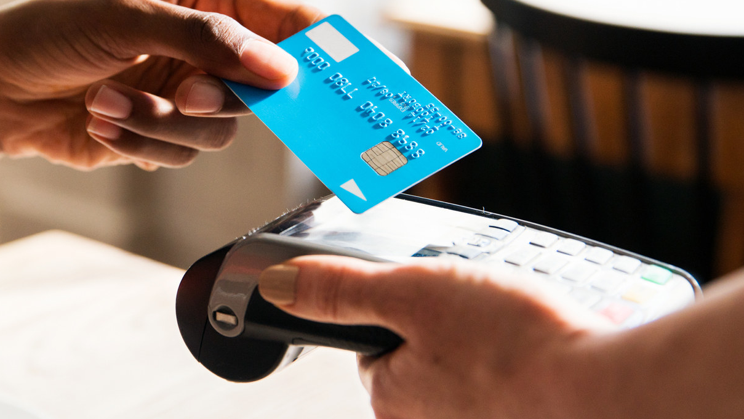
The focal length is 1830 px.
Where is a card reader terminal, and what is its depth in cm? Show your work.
Position in the image: (398, 238)
Opposite edges: (179, 296), (696, 281)
Span in the image = √((696 − 179)² + (296 − 281)²) = 517 px
Actual span ≈ 17.7 cm
Depth = focal length × actual span ÷ span in the image = 1830 × 17.7 ÷ 517 = 62.7 cm
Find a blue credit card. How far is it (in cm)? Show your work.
Position in the image: (359, 117)
Opposite edges: (226, 81), (442, 167)
Span in the image = √((442 − 226)² + (167 − 81)²) = 232 px
Actual span ≈ 8.1 cm
Depth = focal length × actual span ÷ span in the image = 1830 × 8.1 ÷ 232 = 63.9 cm
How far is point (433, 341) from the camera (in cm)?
58.5
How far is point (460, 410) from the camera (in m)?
0.581
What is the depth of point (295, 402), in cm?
75.0
